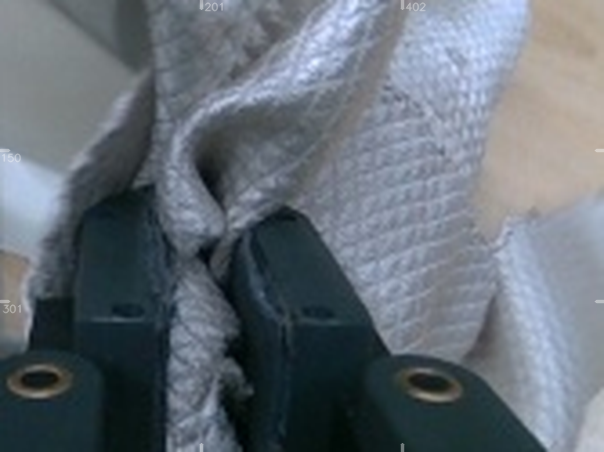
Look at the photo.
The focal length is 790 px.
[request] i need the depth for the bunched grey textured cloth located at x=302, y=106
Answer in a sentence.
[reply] Its depth is about 9.5 centimeters.
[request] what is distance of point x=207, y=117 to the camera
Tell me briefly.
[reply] 9.5 centimeters, roughly.
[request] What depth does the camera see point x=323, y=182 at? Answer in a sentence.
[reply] It's about 11.7 centimeters away.
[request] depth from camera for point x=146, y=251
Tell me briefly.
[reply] Approximately 8.9 centimeters.
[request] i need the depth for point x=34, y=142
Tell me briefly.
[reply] Looks like 20.3 centimeters.
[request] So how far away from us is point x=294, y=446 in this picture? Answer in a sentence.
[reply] It's roughly 8.2 centimeters from the lens.
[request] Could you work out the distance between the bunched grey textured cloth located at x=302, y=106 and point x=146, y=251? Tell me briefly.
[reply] Roughly 2.5 centimeters in a straight line.
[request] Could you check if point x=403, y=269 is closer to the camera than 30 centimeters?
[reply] yes
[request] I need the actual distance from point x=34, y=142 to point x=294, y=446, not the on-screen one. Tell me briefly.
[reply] Somewhere around 14.7 centimeters.
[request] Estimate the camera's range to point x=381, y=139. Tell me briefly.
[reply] Roughly 12.2 centimeters from the viewpoint.
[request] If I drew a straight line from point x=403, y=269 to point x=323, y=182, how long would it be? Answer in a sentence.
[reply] It comes to 1.8 centimeters.
